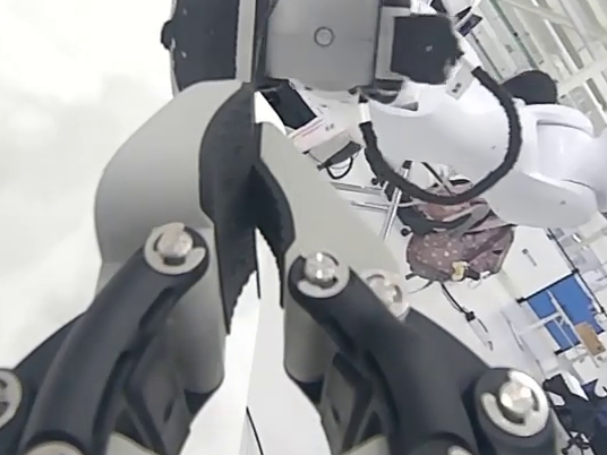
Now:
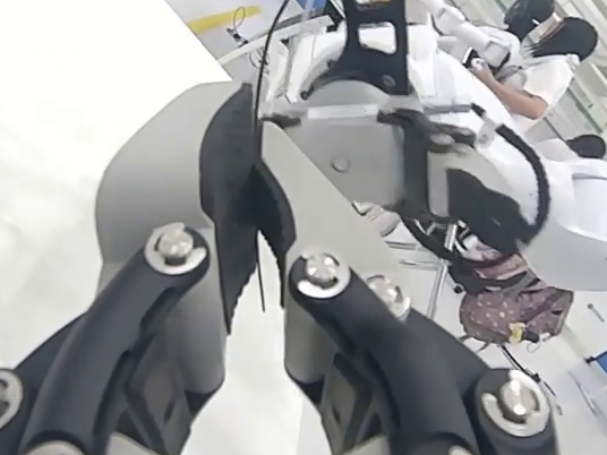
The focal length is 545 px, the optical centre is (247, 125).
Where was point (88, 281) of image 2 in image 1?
[32, 200]
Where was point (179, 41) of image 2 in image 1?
out of view
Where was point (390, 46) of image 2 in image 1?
moved
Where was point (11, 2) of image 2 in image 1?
out of view
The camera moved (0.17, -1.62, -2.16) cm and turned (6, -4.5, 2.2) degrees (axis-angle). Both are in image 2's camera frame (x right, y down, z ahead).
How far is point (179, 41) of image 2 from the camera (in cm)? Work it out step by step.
Match in image 1: out of view, so can't triangulate
Estimated depth ≈ 72.8 cm
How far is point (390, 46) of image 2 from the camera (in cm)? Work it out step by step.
Match in image 1: it moved, so can't triangulate
Estimated depth ≈ 29.8 cm
